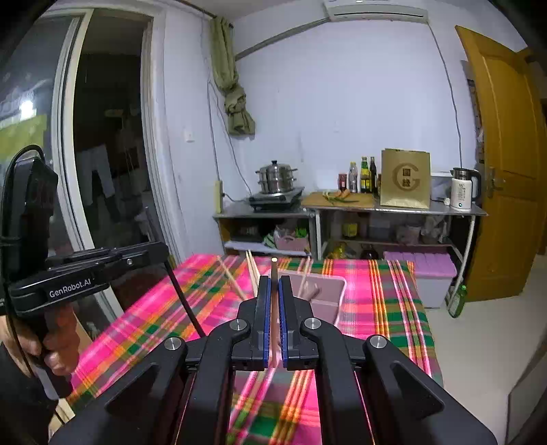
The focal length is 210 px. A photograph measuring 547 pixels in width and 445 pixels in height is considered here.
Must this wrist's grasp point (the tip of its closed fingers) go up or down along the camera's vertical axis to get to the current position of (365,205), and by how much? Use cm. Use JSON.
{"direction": "up", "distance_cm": 17.4}

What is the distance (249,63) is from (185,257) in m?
1.683

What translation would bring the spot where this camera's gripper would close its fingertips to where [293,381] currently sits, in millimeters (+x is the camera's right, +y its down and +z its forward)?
(35, 221, 159)

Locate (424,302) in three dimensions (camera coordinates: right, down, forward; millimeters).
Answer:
(1040, 498, 1098)

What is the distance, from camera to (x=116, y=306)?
34.31 inches

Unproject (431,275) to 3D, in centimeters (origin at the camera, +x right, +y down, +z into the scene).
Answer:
(98.3, 28.3, 100.2)

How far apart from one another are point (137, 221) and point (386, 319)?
9.249 ft

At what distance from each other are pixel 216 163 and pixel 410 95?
1.542m

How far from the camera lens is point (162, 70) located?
0.919 metres

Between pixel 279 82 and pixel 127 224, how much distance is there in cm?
280.7

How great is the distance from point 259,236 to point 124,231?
239.6cm

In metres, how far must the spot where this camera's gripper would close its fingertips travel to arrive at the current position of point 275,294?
0.016

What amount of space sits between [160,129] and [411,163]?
1.447 metres

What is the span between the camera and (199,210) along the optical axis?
136.6cm

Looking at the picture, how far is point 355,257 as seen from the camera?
1.563m

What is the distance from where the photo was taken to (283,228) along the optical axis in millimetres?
1397

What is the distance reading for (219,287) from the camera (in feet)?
1.943

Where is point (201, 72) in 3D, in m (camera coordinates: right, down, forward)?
(-0.519, -1.157, 1.161)

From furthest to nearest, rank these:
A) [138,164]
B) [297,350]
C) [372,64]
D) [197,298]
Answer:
[138,164], [372,64], [197,298], [297,350]

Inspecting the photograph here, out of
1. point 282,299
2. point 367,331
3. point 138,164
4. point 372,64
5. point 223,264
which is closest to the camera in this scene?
point 282,299

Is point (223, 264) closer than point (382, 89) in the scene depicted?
Yes

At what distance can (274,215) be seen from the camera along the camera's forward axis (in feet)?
4.180

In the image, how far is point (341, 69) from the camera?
117.3cm

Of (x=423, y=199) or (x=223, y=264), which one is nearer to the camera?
(x=223, y=264)

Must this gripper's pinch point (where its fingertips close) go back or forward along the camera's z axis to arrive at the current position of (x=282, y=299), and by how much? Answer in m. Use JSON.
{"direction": "back", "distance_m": 0.031}

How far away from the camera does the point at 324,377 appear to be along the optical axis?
2.07 inches

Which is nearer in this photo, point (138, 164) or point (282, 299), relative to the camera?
point (282, 299)
